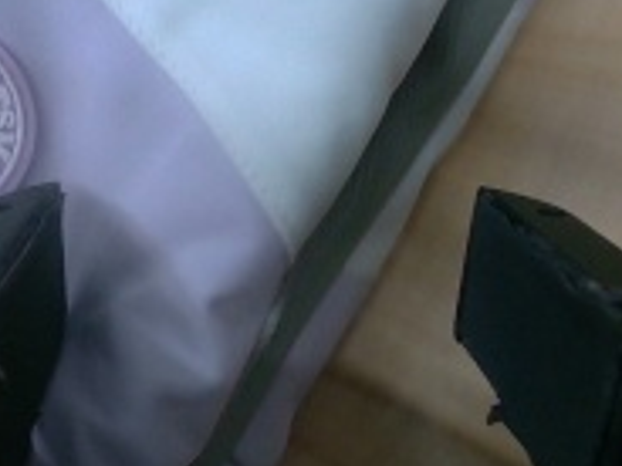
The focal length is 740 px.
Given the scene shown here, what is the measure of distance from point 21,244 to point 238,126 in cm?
3.2

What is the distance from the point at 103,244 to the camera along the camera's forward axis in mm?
94

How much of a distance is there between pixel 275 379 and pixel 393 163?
0.144ft

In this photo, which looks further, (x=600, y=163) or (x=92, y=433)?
(x=600, y=163)

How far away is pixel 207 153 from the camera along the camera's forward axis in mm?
96

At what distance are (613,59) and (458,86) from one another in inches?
1.47

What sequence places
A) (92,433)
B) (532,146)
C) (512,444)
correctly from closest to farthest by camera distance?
(92,433), (512,444), (532,146)

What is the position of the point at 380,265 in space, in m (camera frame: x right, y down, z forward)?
(0.013, 0.006, 0.146)

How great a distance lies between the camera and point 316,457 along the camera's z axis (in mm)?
133

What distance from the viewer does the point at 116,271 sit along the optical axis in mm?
94

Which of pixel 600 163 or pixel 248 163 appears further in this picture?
pixel 600 163

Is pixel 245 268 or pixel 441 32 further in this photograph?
pixel 441 32

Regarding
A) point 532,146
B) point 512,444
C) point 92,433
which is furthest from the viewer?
point 532,146

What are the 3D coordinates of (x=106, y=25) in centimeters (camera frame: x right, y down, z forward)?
(-2.8, -2.8, 9.6)

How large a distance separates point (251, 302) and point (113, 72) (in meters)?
0.036

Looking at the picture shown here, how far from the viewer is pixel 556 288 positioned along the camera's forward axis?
0.269ft

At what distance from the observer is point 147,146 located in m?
0.095

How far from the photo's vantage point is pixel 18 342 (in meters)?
0.074

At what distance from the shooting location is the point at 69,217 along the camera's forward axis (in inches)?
3.73

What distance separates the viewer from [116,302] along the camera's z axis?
0.306ft

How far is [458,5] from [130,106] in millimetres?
75

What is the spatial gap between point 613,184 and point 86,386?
0.338 ft

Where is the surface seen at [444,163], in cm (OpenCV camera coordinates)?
(2.6, -1.4, 15.3)
